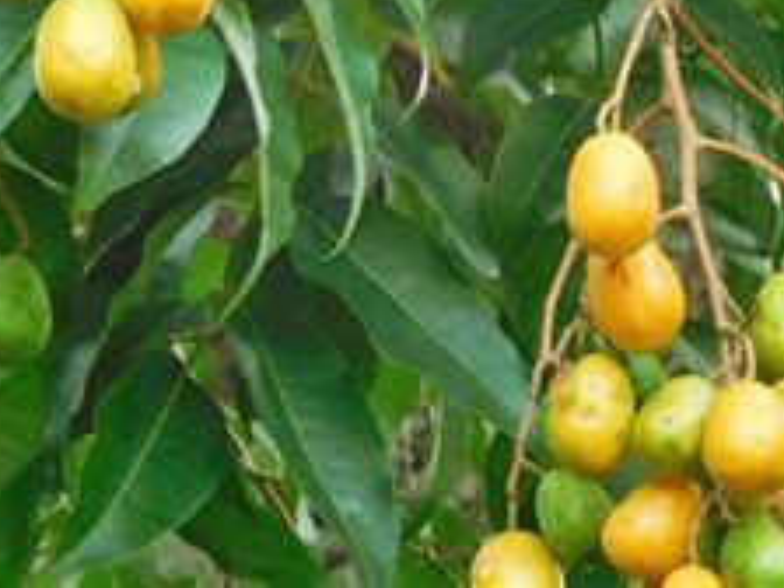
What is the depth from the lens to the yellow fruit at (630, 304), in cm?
193.2
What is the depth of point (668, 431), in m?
1.92
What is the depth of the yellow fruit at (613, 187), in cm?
190.4
